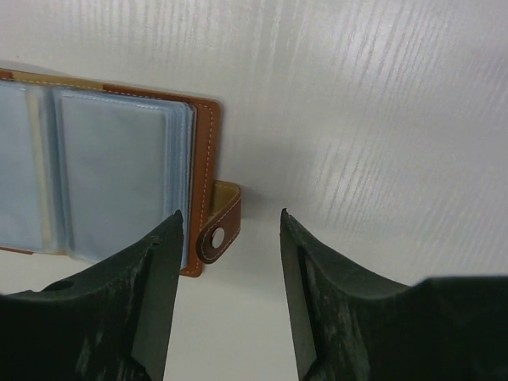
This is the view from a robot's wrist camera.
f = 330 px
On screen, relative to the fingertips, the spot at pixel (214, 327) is lower.
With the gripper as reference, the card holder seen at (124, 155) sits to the left.
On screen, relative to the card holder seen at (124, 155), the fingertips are lower.
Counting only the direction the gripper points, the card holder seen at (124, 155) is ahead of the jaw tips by 3 cm.
